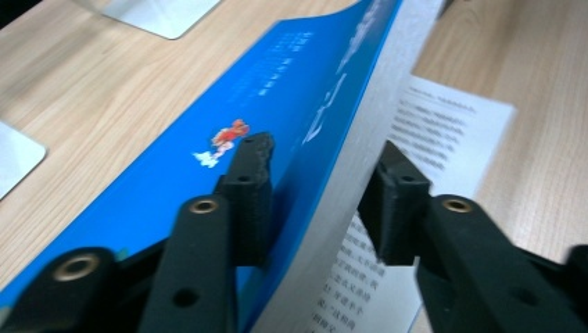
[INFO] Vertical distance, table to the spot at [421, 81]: 0.00 metres.
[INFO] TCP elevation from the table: 0.07 metres.
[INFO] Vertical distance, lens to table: 0.16 metres.
